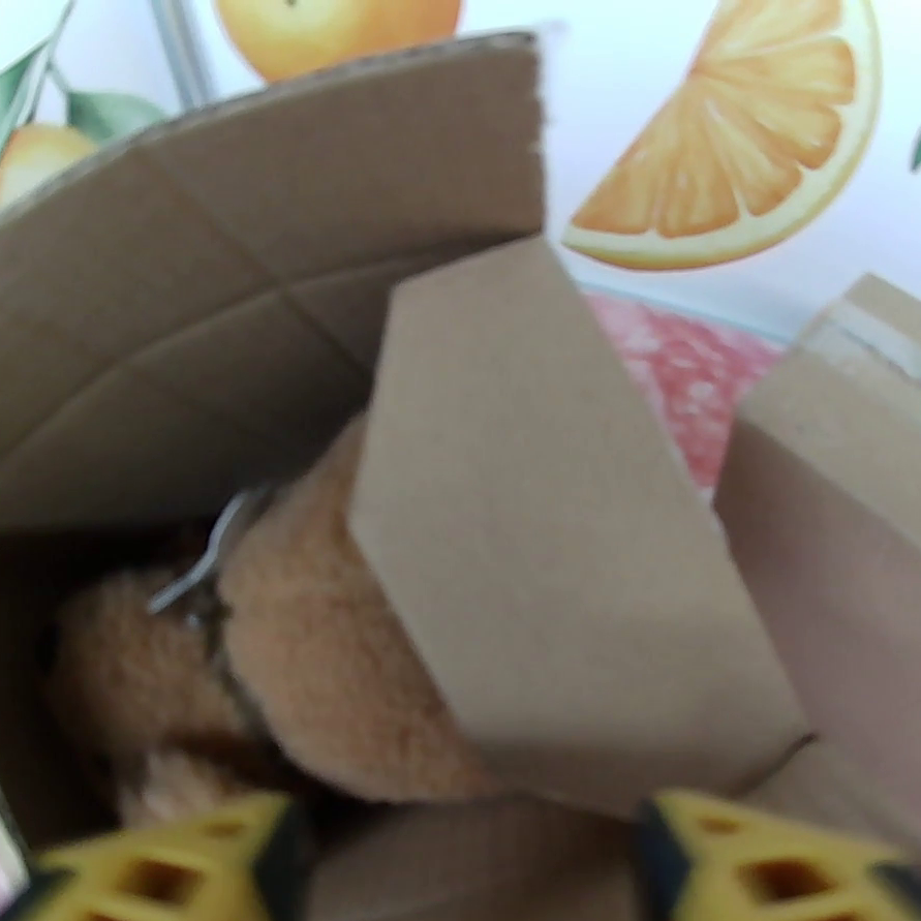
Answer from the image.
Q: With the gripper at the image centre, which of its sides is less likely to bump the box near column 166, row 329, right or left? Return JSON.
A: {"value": "right"}
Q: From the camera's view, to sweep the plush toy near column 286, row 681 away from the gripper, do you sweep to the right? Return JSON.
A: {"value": "no"}
